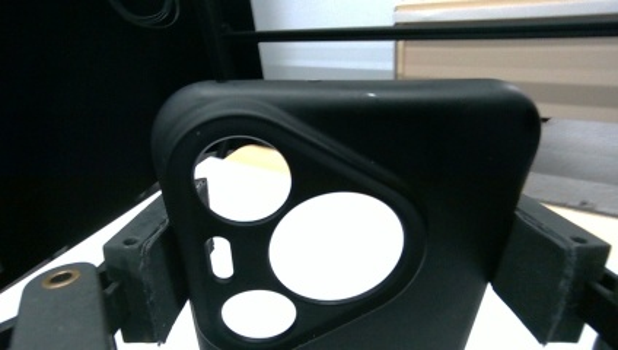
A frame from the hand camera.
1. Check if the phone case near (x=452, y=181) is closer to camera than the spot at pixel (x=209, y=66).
Yes
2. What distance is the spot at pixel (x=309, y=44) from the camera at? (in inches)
59.6 in
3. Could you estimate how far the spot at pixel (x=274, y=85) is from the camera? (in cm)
6.3 cm
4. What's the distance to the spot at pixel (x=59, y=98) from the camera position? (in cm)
109.5 cm
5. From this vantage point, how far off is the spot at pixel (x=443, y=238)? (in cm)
7.4 cm
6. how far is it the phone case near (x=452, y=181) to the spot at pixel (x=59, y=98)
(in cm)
139.2 cm
